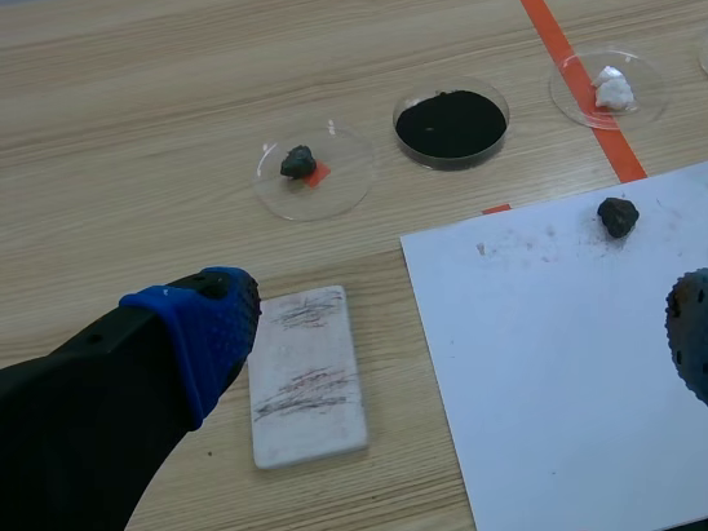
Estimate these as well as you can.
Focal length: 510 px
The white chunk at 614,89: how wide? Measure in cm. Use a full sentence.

Side to side, the width of the white chunk at 614,89 is about 2.6cm.

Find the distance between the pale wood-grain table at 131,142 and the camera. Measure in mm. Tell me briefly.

The pale wood-grain table at 131,142 sits 406mm from the camera.

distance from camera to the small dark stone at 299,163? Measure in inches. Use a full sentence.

The small dark stone at 299,163 lies at roughly 14.2in from the camera.

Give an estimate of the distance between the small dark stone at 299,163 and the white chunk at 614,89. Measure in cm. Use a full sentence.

The direct distance between the small dark stone at 299,163 and the white chunk at 614,89 works out to 24.2cm.

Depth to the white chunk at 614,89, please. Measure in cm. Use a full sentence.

In this image, the depth of the white chunk at 614,89 is roughly 38.3cm.

